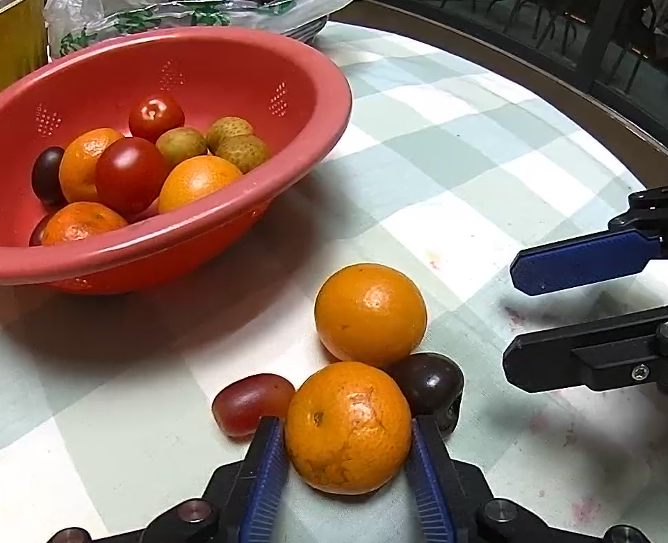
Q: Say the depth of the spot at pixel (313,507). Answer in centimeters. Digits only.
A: 12
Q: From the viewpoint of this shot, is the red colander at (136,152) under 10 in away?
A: Yes.
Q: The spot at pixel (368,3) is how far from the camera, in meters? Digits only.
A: 2.26
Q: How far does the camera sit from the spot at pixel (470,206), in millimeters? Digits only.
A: 219
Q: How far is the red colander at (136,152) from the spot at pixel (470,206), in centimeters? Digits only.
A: 16
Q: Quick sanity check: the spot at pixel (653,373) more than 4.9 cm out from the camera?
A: Yes.
